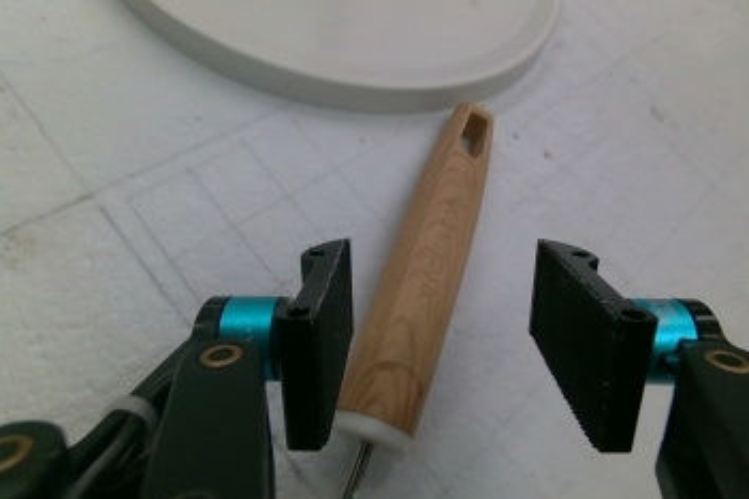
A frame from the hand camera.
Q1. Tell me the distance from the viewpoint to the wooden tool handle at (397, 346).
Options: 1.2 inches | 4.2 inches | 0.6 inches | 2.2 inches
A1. 4.2 inches

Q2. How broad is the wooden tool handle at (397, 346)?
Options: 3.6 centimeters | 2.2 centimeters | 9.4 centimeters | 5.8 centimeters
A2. 2.2 centimeters

